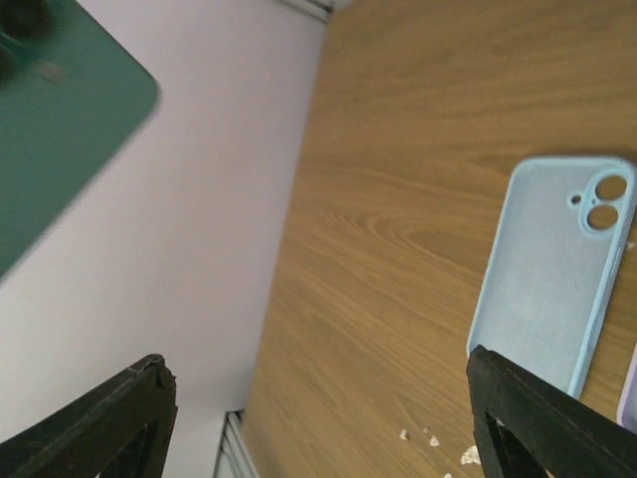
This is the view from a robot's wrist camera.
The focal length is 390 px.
- In a straight line, how far is the dark teal phone seen at (76, 95) from the fingertips? Roughly is fine.
- The gap is 123 mm.
- How much more must the gripper move forward for its fingers to be level with the light blue case seen at (551, 269)? Roughly is fine.
- About 142 mm.
- how much left or right till im lined up with the light blue case seen at (551, 269)
Roughly is fine.
- That's 148 mm right.
